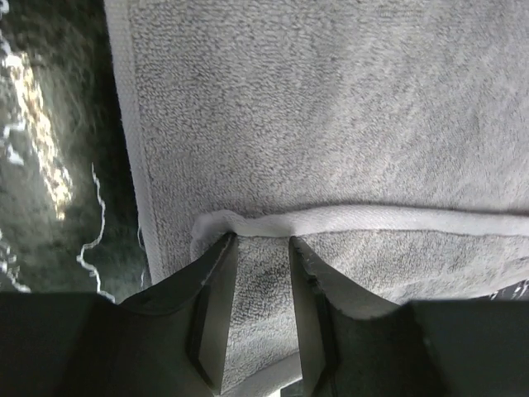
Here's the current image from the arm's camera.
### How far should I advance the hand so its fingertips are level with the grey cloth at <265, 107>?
1.0 in

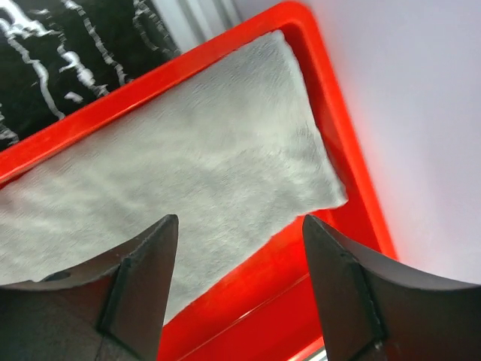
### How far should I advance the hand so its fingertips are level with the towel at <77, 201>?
2.4 in

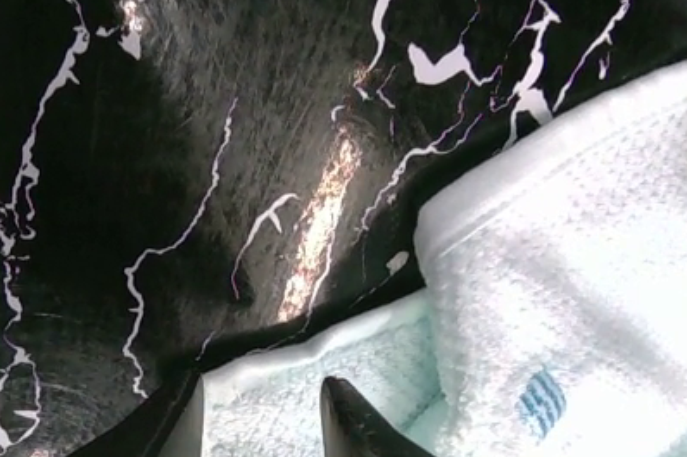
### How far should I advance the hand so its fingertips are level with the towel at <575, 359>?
1.0 in

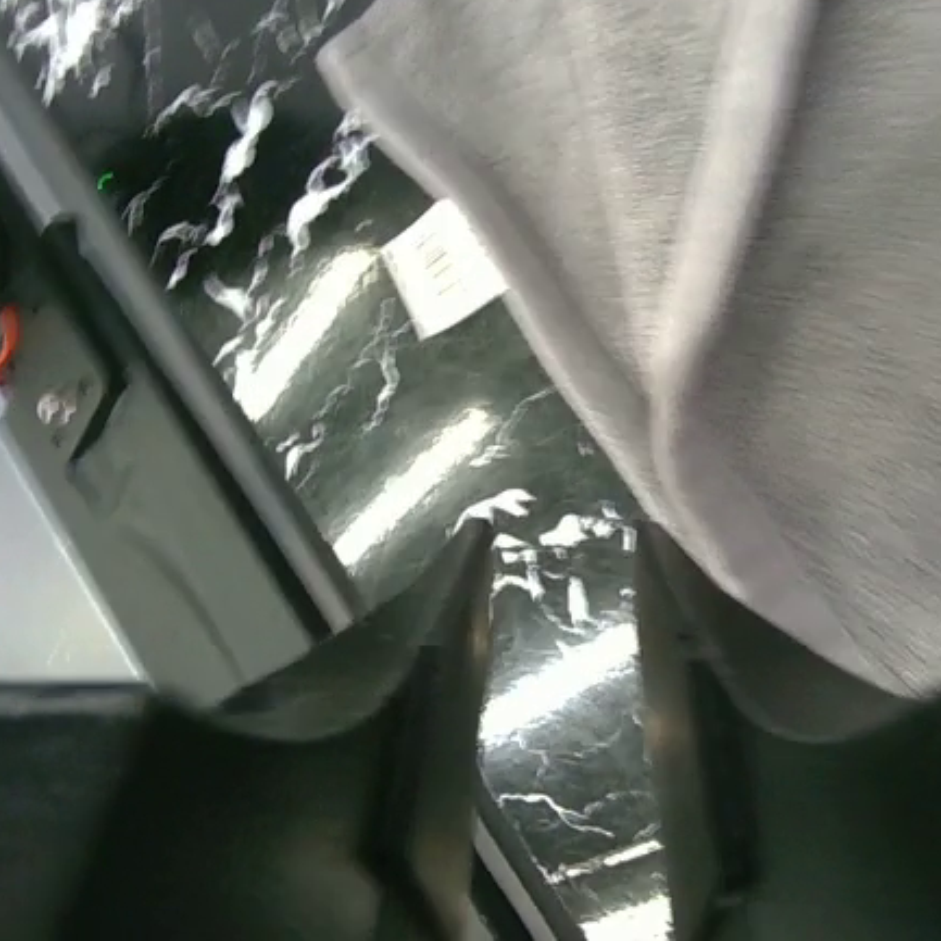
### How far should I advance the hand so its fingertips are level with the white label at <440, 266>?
4.0 in

